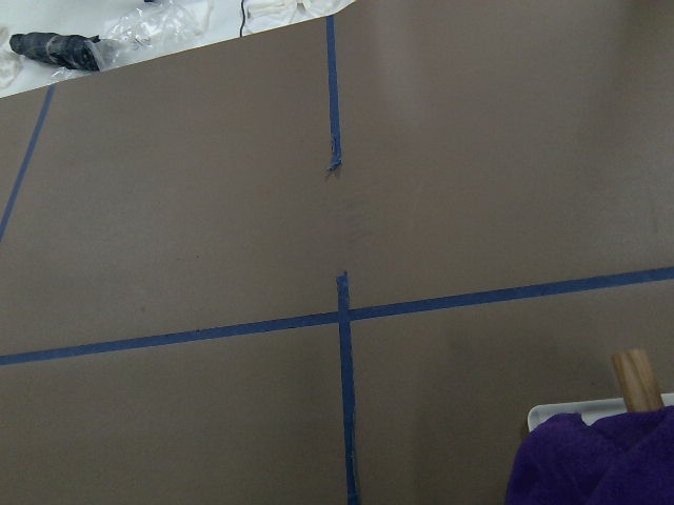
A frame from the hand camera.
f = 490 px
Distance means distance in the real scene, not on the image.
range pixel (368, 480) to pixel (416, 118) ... 33.3 centimetres
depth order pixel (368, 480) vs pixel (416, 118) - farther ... pixel (416, 118)
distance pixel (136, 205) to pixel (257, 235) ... 15.6 centimetres
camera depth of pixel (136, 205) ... 53.1 centimetres
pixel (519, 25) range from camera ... 50.7 centimetres
